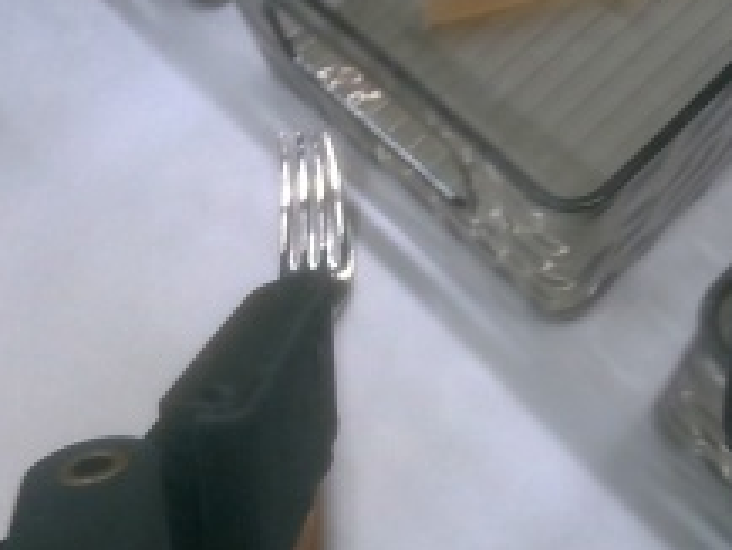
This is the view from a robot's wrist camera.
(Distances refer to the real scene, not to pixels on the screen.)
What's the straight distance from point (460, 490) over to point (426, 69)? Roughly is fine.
145 mm

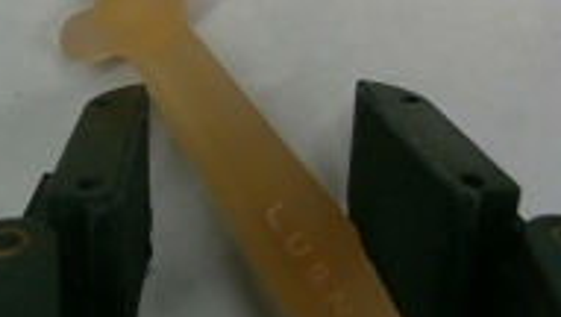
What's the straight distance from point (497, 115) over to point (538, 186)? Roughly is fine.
15 mm

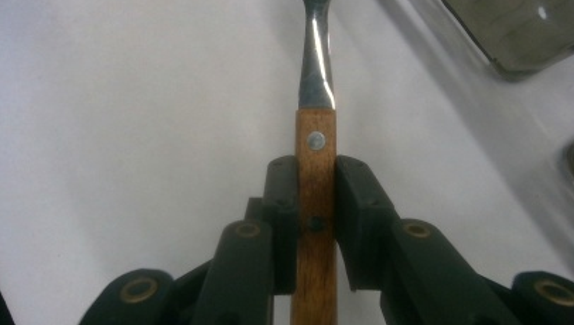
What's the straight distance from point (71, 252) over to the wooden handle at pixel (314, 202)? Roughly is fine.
125 mm

